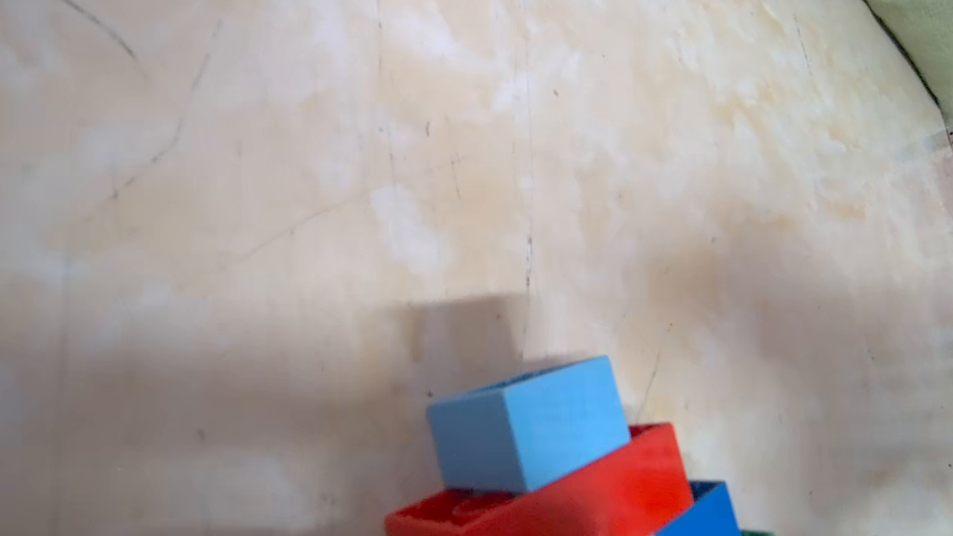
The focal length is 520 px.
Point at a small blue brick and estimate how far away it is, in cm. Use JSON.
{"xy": [529, 429], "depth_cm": 10.1}
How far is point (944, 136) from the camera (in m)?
0.522
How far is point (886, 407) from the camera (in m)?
0.288
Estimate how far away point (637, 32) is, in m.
0.214
